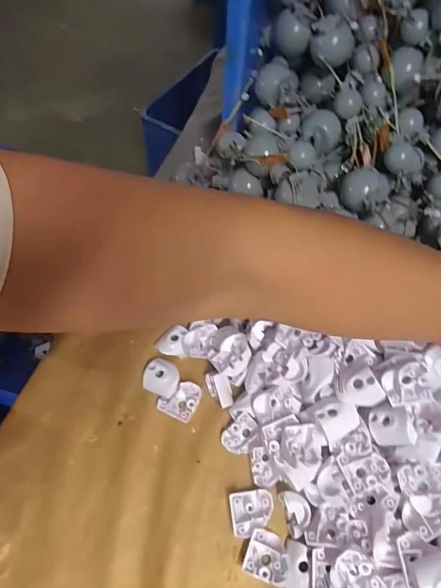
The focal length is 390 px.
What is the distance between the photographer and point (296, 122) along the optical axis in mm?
375

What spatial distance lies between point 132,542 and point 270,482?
110mm

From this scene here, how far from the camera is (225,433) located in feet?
1.05

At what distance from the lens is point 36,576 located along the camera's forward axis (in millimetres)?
272

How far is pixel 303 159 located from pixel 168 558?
32.9cm

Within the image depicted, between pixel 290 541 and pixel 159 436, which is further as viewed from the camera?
pixel 159 436

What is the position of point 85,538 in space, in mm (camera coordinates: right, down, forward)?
(-98, 180, 285)

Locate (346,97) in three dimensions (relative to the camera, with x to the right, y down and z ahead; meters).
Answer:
(0.113, -0.175, 0.354)

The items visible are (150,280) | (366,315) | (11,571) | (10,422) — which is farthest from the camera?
(10,422)

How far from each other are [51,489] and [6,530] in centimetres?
3.7

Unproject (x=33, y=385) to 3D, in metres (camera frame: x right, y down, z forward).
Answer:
(-0.162, 0.080, 0.349)

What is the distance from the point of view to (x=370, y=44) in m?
0.37

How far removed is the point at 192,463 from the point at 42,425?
0.13 meters

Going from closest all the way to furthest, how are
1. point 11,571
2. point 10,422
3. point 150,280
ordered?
point 150,280, point 11,571, point 10,422

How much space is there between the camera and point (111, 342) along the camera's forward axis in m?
0.37

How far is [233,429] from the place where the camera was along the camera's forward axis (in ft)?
1.04

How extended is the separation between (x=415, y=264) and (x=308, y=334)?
13.3 cm

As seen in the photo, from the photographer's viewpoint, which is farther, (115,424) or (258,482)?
(115,424)

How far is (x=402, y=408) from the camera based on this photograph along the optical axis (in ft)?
0.89

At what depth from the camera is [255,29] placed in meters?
0.37

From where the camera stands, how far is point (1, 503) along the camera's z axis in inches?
11.74

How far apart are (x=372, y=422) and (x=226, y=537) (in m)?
0.14
